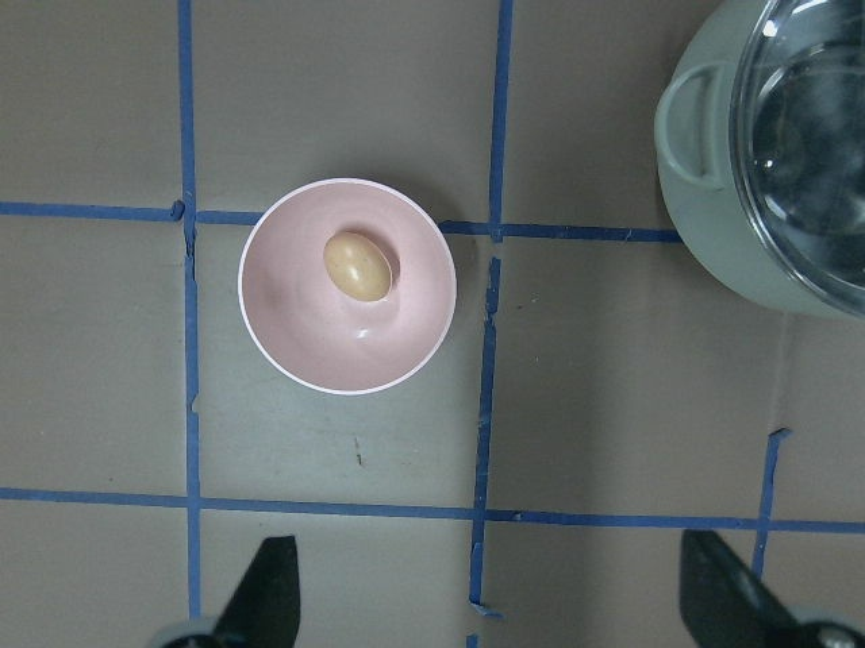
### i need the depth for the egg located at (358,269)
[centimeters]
45.4

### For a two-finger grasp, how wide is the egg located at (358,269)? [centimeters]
4.3

